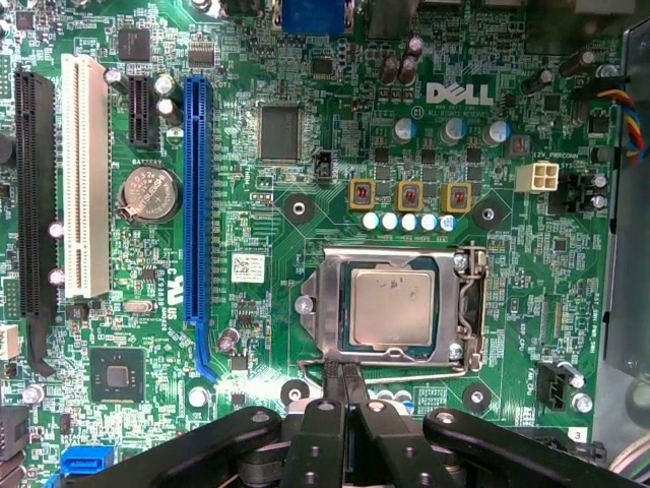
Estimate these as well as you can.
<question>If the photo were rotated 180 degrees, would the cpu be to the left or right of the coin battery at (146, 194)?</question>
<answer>Left</answer>
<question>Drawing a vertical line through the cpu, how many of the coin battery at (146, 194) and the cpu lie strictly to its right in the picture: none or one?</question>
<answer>None</answer>
